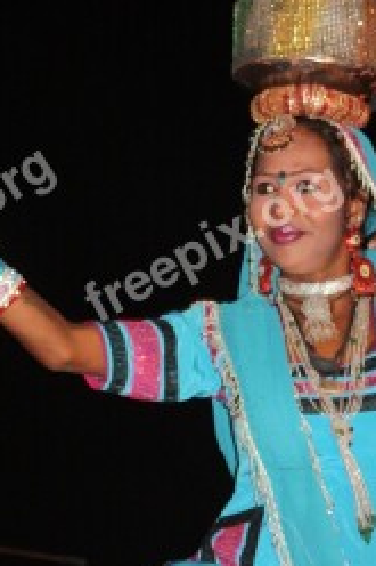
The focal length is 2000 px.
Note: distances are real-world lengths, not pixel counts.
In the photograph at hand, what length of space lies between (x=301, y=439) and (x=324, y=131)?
0.52m

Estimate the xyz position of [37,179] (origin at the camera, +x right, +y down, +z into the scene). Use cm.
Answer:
(-72, -49, 956)

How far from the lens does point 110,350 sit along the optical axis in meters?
3.08

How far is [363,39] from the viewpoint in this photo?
3.25m

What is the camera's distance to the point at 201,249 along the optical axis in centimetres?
967

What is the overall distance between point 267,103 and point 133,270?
20.8 ft

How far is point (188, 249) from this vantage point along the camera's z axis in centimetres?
966

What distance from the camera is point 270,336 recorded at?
314 cm

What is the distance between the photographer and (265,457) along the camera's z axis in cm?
304

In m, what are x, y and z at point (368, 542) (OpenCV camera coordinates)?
(0.28, 0.40, 3.04)

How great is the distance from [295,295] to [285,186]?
0.60 ft

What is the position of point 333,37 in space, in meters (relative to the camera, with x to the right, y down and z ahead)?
(0.24, -0.40, 3.23)

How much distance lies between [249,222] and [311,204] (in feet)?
0.37

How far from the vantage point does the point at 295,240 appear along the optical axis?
3.16 m

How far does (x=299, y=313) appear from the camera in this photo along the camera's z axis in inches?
127

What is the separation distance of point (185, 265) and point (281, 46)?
646 cm

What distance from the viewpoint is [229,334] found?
3151 millimetres
